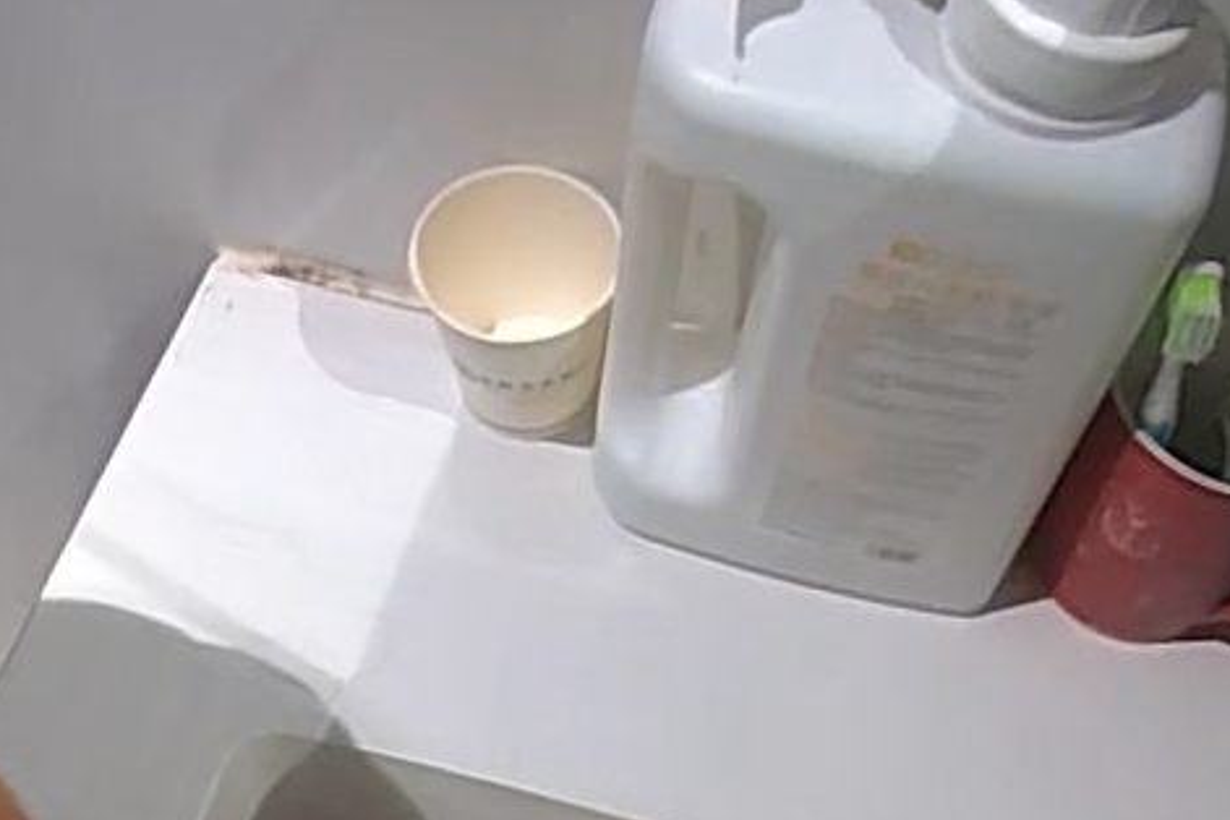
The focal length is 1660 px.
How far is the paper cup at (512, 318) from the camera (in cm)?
61.9
